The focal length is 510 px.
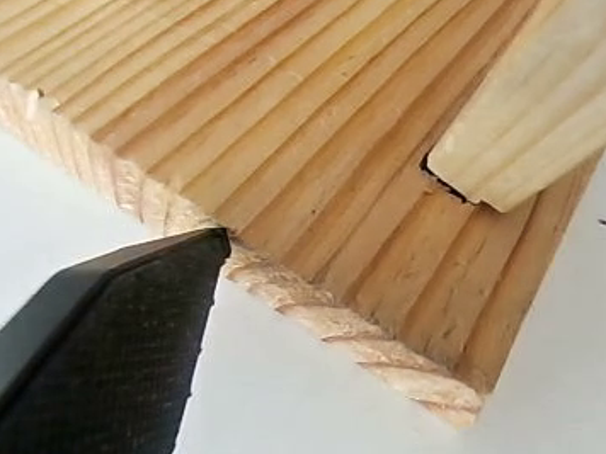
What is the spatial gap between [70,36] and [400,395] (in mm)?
111

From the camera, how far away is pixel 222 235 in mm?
101

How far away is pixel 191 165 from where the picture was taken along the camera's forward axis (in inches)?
4.39

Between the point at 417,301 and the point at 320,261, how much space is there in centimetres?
2.1

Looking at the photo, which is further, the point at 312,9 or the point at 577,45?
the point at 312,9

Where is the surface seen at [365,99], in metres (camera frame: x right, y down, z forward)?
(0.015, -0.031, 0.122)

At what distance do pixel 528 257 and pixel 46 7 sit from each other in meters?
0.12

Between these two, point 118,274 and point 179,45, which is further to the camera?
point 179,45

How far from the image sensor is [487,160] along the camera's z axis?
96mm

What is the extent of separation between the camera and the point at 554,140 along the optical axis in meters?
0.09

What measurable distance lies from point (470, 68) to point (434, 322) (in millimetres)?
69

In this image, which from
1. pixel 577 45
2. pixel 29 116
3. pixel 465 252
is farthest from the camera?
pixel 29 116

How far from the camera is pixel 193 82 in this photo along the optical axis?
0.403 ft

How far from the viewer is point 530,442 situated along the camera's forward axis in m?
0.11

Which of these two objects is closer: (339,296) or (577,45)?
(577,45)

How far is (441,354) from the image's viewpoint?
100mm

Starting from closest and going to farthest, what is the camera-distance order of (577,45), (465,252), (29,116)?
(577,45) < (465,252) < (29,116)

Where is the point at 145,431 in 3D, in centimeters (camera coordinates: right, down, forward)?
(-2.1, 2.8, 7.9)

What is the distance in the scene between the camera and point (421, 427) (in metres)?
0.11

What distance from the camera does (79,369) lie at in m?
0.07

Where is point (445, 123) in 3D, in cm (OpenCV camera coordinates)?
(3.4, -2.5, 11.8)
